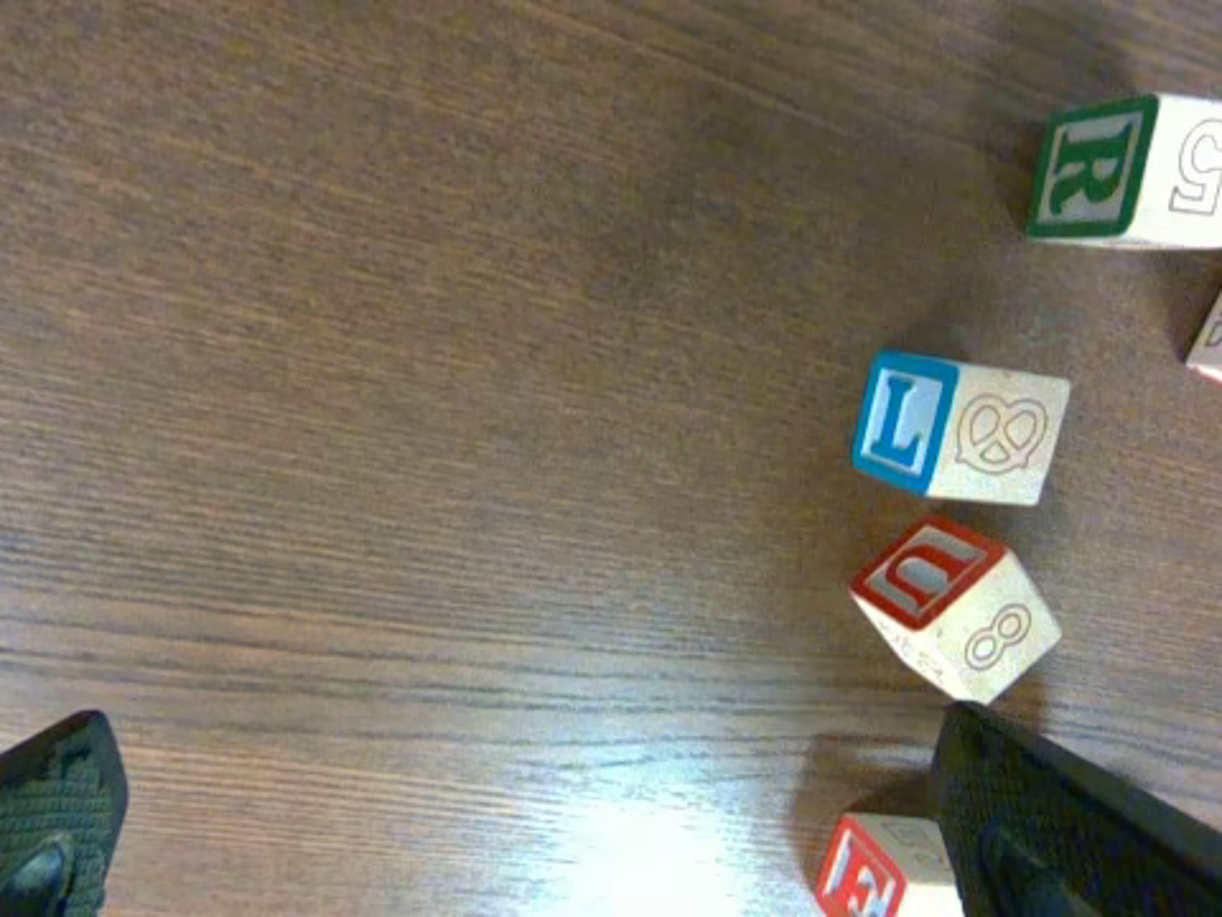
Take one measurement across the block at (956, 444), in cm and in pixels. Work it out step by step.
Real span ≈ 2.9 cm
Opposite edges: (948, 497), (969, 366)
Span in pixels = √((969 − 948)² + (497 − 366)²) = 133 px
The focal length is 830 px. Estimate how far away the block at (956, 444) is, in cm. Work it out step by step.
Distance from the camera = focal length × real span ÷ span in pixels = 830 × 2.9 ÷ 133 = 18.1 cm
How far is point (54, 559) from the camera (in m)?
0.176
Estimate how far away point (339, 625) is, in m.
0.193
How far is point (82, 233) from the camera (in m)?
0.163
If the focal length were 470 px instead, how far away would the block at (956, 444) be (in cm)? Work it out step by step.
Distance from the camera = focal length × real span ÷ span in pixels = 470 × 2.9 ÷ 133 = 10.2 cm
